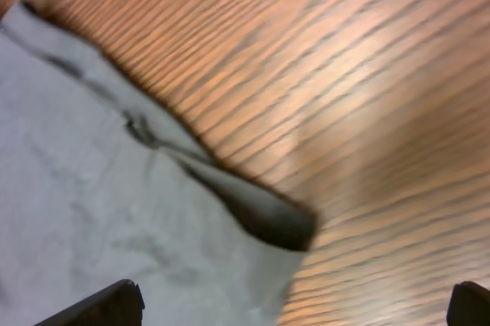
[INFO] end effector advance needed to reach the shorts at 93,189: 14.3 centimeters.
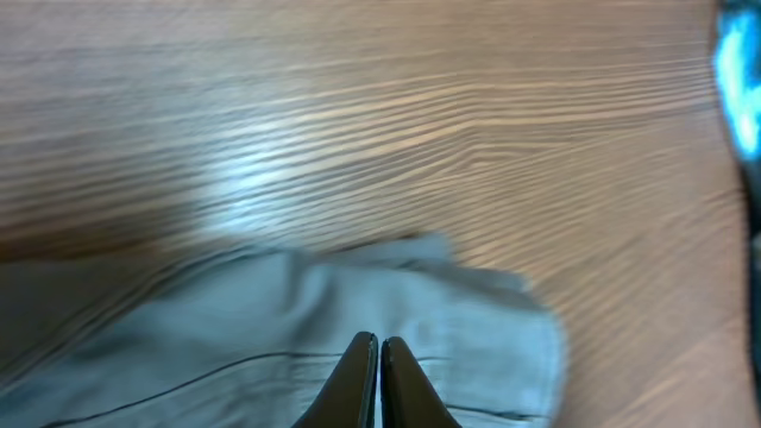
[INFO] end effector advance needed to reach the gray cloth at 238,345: 4.7 centimeters.
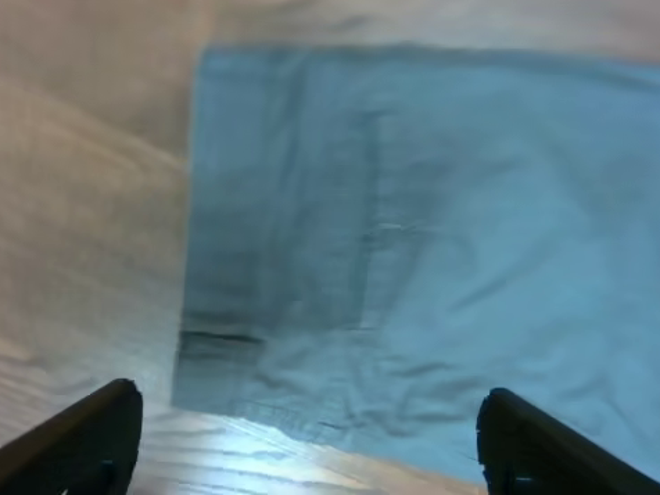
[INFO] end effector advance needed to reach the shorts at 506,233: 19.2 centimeters.
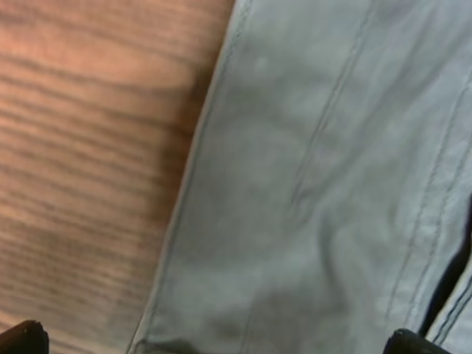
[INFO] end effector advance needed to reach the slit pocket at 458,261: 6.1 centimeters.
